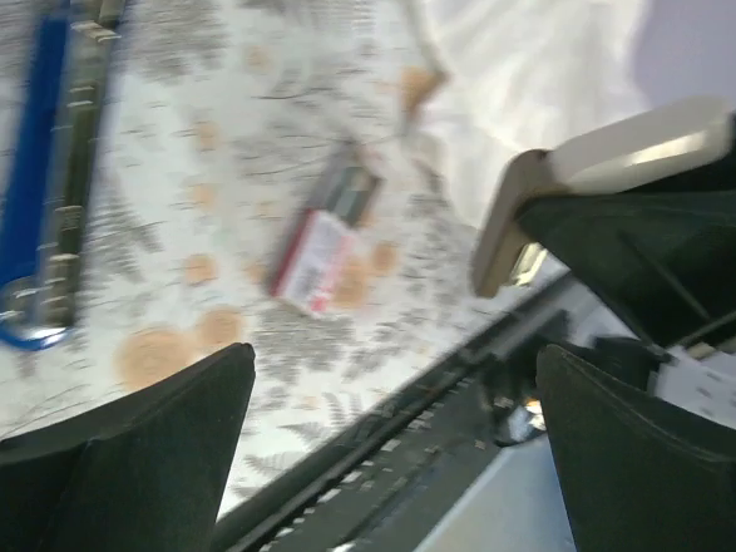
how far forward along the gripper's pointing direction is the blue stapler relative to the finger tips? Roughly 0.094 metres.
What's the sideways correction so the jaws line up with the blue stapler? 0.156 metres to the left.
